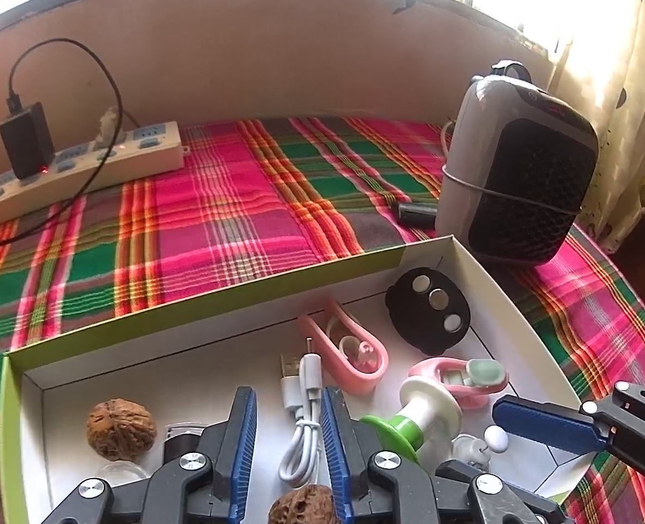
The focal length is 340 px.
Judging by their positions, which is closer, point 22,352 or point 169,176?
point 22,352

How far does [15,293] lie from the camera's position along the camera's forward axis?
15.7 centimetres

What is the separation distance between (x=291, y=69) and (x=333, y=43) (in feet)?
0.214

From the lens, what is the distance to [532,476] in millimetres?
120

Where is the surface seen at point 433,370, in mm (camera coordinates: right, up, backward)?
(50, -46, -137)

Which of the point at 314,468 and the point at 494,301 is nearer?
the point at 314,468

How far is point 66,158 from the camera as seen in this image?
0.816 feet

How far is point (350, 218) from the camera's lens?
0.246 m

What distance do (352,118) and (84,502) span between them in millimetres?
476

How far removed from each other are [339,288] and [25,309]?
0.642 feet

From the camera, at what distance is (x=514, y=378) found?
157 mm

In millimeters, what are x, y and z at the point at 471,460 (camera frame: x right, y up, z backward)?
(65, -79, -112)

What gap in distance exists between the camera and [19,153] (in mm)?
205

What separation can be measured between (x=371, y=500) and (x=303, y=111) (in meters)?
0.440

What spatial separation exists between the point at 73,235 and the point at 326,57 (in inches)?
13.91

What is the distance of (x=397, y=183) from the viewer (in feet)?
1.013

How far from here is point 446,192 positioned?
210mm

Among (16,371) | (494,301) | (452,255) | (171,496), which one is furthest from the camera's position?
(452,255)

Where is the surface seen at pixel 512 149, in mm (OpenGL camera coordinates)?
(113, 70, -170)

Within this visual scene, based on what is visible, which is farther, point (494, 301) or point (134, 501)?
point (494, 301)

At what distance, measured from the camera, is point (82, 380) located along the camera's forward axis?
0.125m

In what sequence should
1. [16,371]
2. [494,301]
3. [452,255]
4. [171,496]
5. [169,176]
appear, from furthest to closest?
[169,176], [452,255], [494,301], [16,371], [171,496]

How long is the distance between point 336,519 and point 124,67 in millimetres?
430
